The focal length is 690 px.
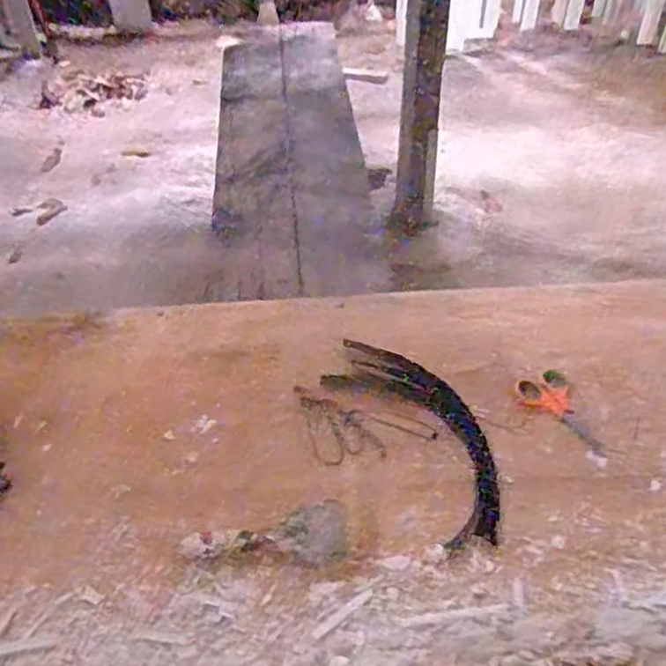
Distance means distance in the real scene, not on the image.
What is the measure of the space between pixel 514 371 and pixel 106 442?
0.458 meters

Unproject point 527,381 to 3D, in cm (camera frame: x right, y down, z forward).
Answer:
(21.9, 5.4, 77.6)

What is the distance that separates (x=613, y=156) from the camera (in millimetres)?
2604

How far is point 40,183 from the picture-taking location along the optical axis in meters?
2.429

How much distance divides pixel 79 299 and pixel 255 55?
3.030 feet

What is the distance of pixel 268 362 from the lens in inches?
31.84

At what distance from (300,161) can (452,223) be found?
708 mm

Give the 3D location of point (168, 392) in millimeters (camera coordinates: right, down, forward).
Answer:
(-187, 68, 782)

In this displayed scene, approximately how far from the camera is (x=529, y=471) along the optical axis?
681mm

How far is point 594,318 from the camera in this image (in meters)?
0.847

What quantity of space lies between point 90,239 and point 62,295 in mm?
208

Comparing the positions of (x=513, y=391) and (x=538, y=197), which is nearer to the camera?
(x=513, y=391)

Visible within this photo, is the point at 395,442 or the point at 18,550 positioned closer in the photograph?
the point at 18,550

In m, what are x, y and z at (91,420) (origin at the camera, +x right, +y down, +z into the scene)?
(-0.266, 0.096, 0.757)

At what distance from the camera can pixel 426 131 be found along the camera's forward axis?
1.952 meters

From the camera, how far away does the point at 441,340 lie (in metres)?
0.830

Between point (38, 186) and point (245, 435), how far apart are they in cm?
200.9

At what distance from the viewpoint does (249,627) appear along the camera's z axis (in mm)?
579

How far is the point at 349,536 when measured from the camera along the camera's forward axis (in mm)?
632

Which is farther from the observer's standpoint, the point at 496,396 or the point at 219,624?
the point at 496,396

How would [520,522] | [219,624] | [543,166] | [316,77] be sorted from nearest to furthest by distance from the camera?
[219,624] < [520,522] < [316,77] < [543,166]

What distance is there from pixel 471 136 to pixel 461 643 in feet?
7.348

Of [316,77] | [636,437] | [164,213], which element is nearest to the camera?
[636,437]
